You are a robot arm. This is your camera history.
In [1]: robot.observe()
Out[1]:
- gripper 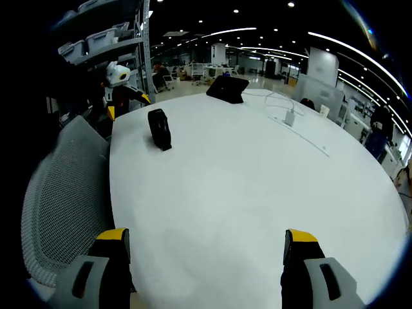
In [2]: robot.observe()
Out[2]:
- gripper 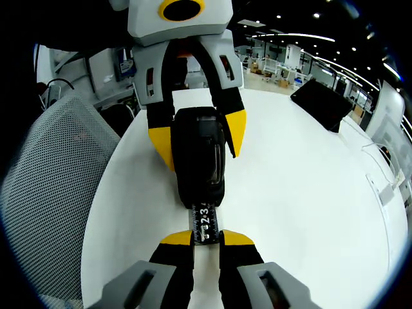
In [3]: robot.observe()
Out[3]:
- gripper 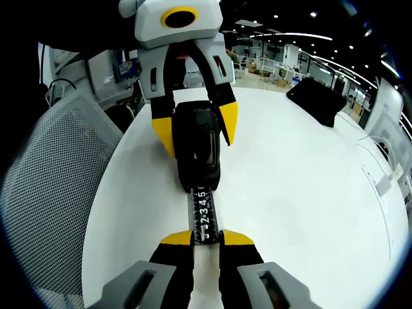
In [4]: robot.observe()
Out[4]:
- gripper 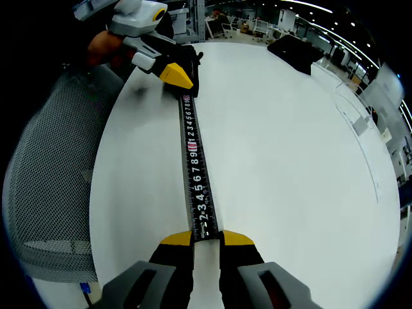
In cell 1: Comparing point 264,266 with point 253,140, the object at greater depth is point 253,140.
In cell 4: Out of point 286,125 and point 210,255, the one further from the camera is point 286,125.
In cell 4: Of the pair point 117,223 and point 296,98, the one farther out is point 296,98.
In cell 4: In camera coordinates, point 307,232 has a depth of 0.114 m.
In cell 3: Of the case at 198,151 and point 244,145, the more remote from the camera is point 244,145.
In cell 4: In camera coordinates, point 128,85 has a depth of 0.262 m.
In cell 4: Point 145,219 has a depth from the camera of 0.131 m.
